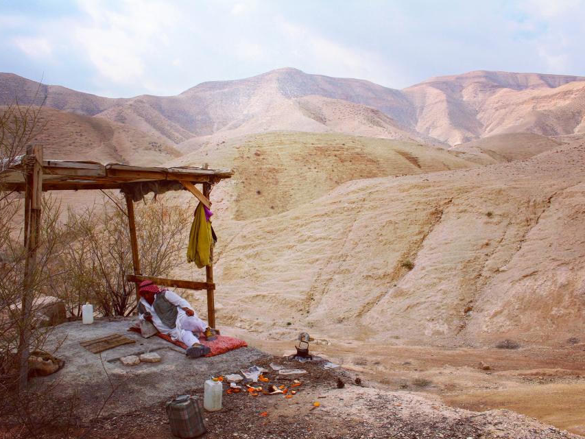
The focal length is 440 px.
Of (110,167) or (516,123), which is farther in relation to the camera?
(516,123)

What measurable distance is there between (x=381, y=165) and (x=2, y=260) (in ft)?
65.7

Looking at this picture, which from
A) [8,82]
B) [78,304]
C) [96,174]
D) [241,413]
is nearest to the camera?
[241,413]

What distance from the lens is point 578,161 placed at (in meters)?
13.8

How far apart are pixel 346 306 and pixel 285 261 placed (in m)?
2.89

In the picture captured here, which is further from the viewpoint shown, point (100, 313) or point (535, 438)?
point (100, 313)

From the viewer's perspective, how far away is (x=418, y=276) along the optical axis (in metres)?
9.80

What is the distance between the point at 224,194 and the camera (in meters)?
18.3

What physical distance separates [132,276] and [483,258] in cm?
728

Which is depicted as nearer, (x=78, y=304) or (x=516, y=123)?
(x=78, y=304)

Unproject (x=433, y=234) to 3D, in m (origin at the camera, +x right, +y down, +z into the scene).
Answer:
(3.54, 0.37, 10.99)

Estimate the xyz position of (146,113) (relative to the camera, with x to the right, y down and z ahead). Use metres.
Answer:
(-22.62, -16.41, 67.49)

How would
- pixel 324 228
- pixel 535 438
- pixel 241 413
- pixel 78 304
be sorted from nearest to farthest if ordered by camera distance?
pixel 535 438 < pixel 241 413 < pixel 78 304 < pixel 324 228

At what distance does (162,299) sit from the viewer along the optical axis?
6592 millimetres

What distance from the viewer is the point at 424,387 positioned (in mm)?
5660

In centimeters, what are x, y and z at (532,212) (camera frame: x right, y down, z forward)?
(564, -15, 1033)

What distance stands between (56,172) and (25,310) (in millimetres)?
1928

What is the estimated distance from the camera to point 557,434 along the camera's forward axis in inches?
148

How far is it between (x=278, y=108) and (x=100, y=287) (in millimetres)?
47446

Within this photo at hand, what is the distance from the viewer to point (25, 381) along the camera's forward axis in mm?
4635

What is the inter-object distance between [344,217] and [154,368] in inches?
336

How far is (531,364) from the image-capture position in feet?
20.8

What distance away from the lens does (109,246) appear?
877 cm
